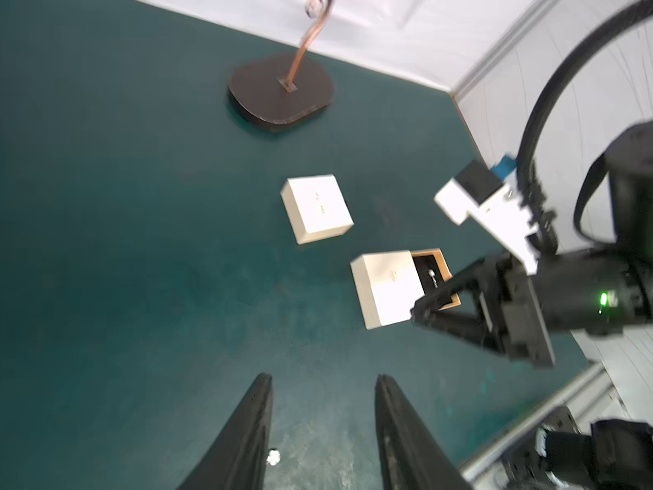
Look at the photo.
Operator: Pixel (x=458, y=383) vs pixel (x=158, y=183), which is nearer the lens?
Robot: pixel (x=158, y=183)
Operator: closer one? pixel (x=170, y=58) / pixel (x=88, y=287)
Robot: pixel (x=88, y=287)
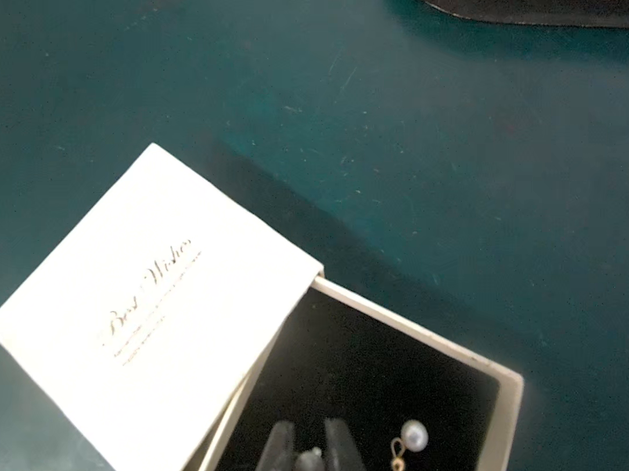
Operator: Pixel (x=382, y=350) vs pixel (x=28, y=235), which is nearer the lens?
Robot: pixel (x=382, y=350)
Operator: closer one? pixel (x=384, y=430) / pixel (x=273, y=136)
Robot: pixel (x=384, y=430)
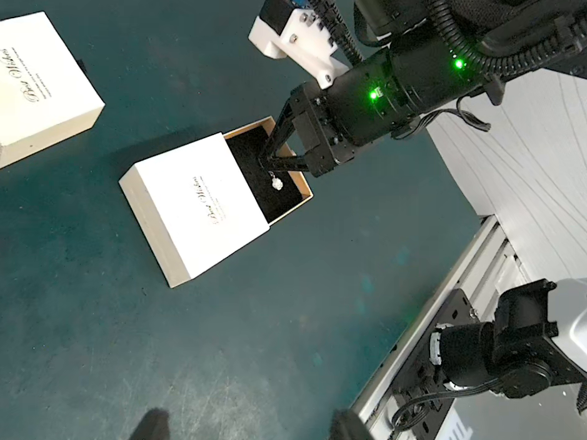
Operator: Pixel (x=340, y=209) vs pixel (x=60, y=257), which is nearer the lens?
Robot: pixel (x=60, y=257)
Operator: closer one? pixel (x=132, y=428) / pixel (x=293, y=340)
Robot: pixel (x=132, y=428)
